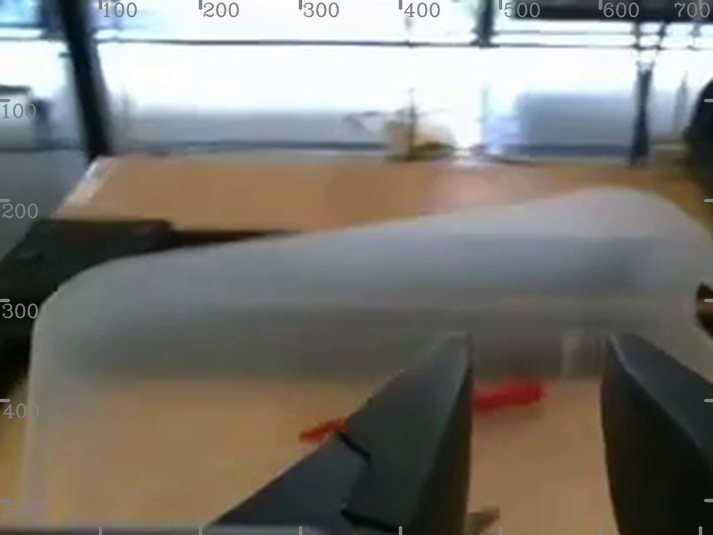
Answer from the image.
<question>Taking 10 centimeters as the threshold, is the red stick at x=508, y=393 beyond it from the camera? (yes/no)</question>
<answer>yes</answer>
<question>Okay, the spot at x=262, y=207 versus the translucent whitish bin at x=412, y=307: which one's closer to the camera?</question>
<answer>translucent whitish bin at x=412, y=307</answer>
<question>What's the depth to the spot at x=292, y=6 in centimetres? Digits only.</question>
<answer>285.7</answer>
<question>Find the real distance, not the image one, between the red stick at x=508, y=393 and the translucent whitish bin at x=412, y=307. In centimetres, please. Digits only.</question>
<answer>4.9</answer>
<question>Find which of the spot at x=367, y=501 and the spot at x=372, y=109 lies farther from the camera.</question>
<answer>spot at x=372, y=109</answer>
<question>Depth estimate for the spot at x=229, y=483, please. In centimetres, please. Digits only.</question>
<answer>27.4</answer>
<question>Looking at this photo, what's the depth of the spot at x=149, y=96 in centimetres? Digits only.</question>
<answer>244.9</answer>
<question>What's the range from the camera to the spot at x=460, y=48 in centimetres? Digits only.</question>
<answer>280.6</answer>
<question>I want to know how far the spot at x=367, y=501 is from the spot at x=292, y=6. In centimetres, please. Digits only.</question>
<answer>295.3</answer>
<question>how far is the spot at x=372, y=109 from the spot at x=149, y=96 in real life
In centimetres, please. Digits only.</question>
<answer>65.4</answer>
